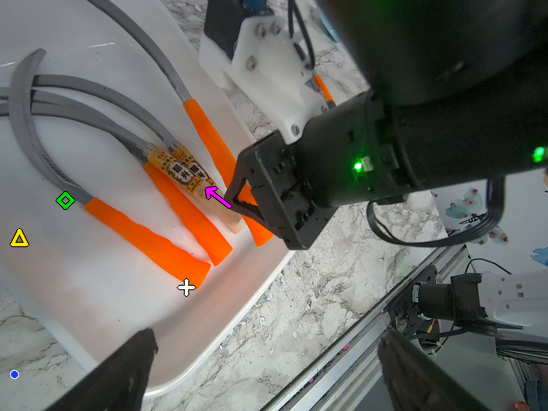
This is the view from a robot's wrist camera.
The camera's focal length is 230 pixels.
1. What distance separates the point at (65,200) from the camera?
The depth at the point at (65,200) is 229 mm.
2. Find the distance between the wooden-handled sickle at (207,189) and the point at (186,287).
From the wooden-handled sickle at (207,189) to the point at (186,287) it is 114 mm.
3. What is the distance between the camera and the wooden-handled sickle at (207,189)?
The distance from the camera to the wooden-handled sickle at (207,189) is 273 mm.
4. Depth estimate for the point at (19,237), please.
The camera's distance to the point at (19,237) comes out to 204 mm.
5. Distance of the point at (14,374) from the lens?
The depth at the point at (14,374) is 185 mm.
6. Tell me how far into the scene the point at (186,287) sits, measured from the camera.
The point at (186,287) has a depth from the camera of 271 mm.
